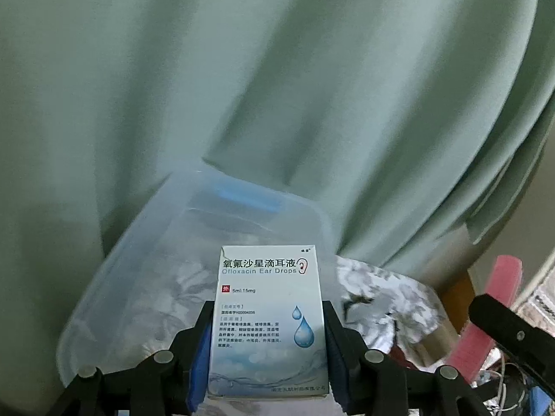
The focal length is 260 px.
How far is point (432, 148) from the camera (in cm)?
32.1
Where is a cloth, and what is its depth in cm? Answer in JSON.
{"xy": [352, 82], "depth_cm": 27.3}
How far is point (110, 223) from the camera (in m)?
0.389
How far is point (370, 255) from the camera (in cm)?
51.5
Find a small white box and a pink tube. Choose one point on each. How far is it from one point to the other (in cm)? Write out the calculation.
Small white box: at (267, 348), depth ≈ 9.6 cm
Pink tube: at (470, 352), depth ≈ 10.5 cm
Gap across the image ≈ 12.0 cm
Depth gap = 10.5 - 9.6 = 0.9 cm
Straight-line distance = √(gap across the image² + depth gap²) = √(12.0² + 0.9²) = 12.0 cm
